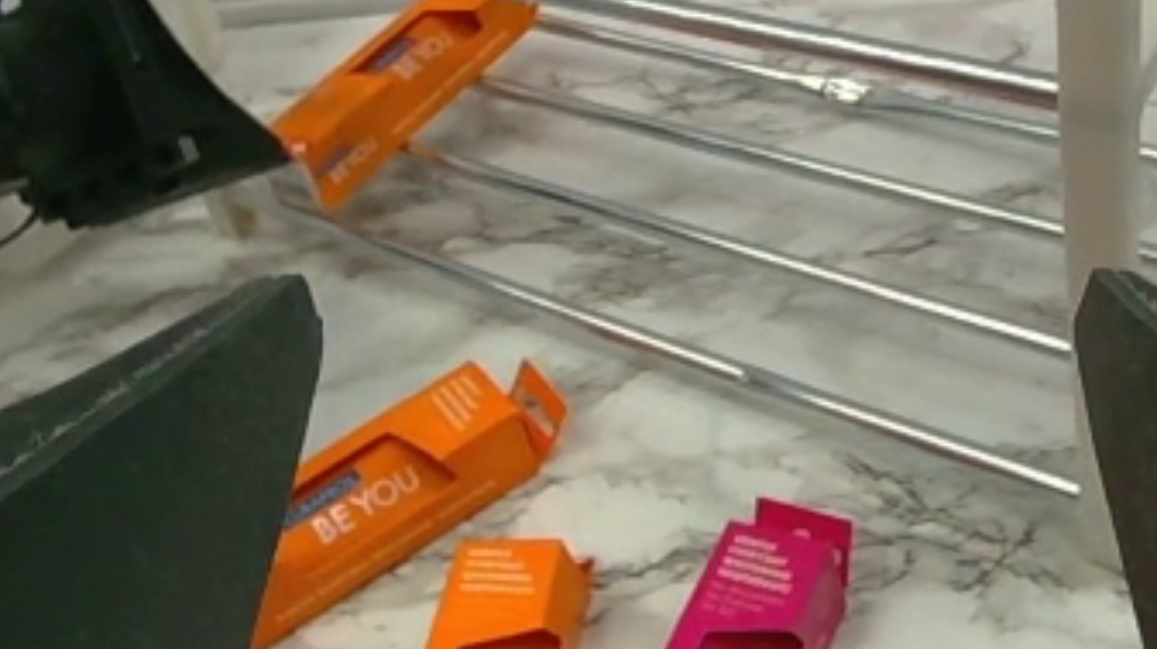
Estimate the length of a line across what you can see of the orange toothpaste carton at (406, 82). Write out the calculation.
True size ~ 4.7 cm
Endpoints: (369, 42), (435, 112)
Size in pixels = sqrt((435 - 369)**2 + (112 - 42)**2) = 96 px
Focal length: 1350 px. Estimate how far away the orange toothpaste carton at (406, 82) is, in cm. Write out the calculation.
Distance from the camera = focal length * true size / size in pixels = 1350 * 4.7 / 96 = 66.1 cm
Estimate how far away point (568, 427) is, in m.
0.533
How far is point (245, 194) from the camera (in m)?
0.662
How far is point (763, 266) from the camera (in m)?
0.588
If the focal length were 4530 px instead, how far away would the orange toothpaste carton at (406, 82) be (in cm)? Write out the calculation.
Distance from the camera = focal length * true size / size in pixels = 4530 * 4.7 / 96 = 221.8 cm
